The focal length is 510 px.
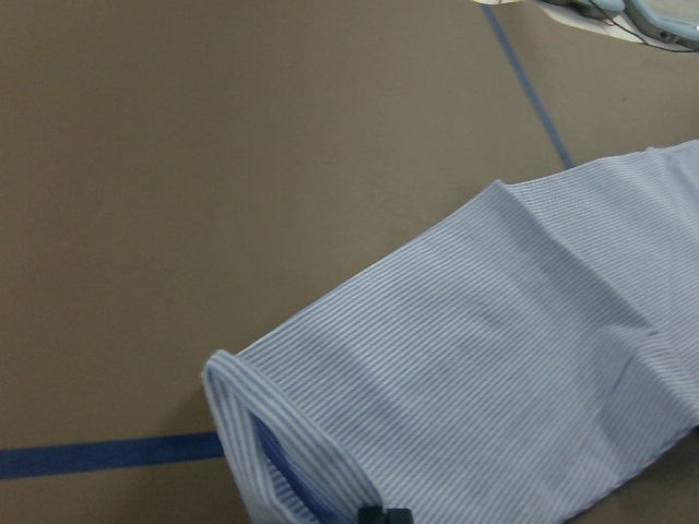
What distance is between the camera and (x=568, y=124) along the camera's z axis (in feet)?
1.391

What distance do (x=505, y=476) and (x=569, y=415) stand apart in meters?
0.055

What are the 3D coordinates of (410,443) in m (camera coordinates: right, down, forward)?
(0.026, 0.077, 0.218)

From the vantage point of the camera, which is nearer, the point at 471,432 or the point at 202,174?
the point at 471,432

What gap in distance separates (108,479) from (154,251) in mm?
99

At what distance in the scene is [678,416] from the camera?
0.899 feet

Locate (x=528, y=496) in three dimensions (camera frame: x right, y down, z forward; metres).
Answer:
(0.078, 0.102, 0.223)

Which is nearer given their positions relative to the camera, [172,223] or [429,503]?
[429,503]

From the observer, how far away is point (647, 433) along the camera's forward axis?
262 mm

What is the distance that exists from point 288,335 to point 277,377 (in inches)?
0.81

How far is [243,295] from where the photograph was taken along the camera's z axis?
234mm

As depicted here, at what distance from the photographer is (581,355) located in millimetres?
280

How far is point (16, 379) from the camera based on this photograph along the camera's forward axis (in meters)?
0.184

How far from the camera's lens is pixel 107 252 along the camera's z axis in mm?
225

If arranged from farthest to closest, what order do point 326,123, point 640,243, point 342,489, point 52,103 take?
1. point 640,243
2. point 326,123
3. point 52,103
4. point 342,489

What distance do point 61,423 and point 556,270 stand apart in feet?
0.886

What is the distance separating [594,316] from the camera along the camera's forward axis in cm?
30.1

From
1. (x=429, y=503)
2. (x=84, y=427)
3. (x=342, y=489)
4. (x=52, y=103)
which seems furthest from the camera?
(x=52, y=103)

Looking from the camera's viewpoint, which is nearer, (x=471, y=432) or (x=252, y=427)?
(x=252, y=427)

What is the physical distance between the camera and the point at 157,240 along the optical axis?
0.775 feet

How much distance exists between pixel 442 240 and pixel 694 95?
0.452m

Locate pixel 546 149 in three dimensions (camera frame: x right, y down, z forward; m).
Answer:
(0.151, -0.089, 0.391)

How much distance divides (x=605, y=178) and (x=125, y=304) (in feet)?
1.145
